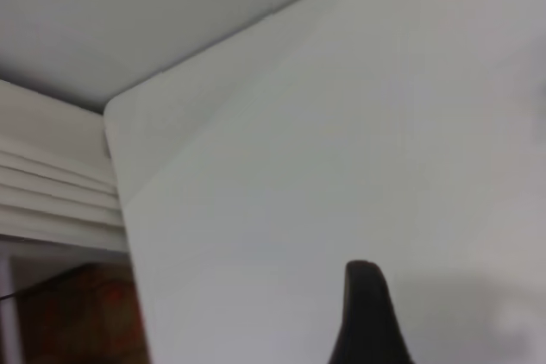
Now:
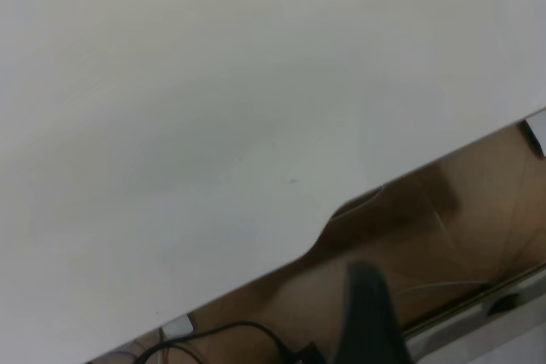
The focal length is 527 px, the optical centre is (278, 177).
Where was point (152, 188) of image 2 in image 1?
out of view
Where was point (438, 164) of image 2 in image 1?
out of view
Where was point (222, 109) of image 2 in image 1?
[461, 323]
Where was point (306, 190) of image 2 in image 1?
out of view
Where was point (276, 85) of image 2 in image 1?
[510, 308]
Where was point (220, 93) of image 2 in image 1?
[460, 309]
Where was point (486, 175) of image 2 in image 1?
out of view
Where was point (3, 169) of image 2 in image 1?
[294, 346]
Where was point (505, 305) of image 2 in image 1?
out of view
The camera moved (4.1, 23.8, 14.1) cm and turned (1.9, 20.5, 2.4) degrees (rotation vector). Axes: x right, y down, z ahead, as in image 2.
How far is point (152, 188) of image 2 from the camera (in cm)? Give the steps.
Match in image 1: out of view, so can't triangulate
Depth by eye ≈ 45.8 cm
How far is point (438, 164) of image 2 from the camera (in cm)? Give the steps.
Match in image 1: out of view, so can't triangulate
Depth by eye ≈ 133.3 cm
